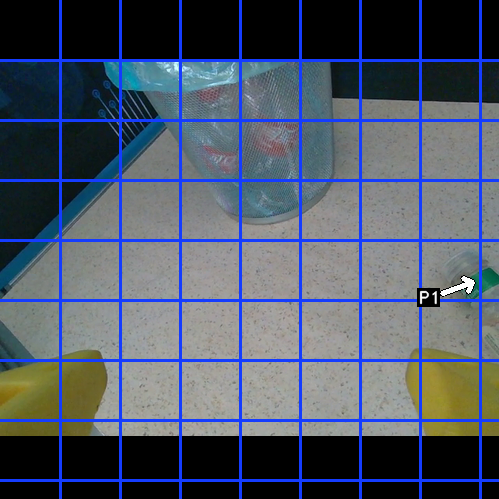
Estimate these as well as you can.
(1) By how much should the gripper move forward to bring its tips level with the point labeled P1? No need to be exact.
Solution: roughly 7 inches
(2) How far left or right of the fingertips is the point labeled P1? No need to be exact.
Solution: 9 inches to the right
